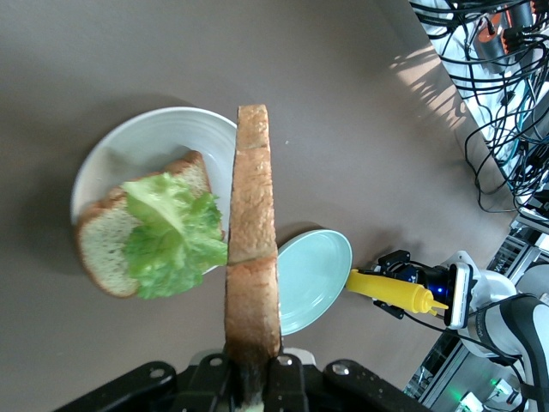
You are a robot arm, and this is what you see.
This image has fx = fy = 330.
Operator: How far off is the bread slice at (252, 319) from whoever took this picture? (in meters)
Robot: 0.112 m, roughly.
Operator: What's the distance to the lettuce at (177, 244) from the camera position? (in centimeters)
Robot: I'd estimate 32.3 cm.
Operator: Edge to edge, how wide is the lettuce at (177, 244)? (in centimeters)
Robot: My estimate is 9.9 cm.
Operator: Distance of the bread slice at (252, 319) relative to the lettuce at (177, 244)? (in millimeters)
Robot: Just about 229 mm.
